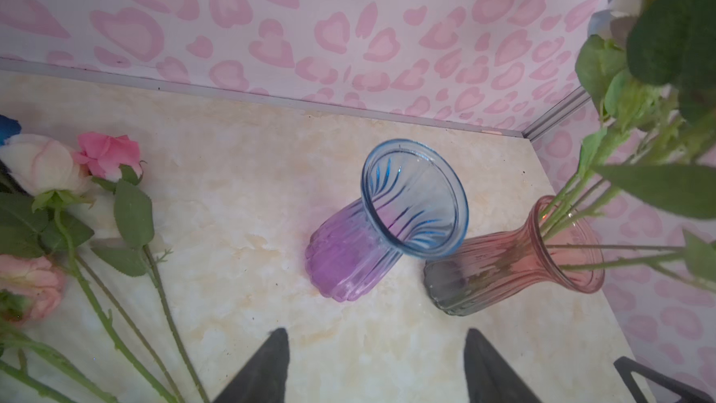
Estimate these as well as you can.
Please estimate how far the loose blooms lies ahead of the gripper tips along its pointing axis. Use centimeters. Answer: 21.6
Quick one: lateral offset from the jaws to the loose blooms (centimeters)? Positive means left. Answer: 29.1
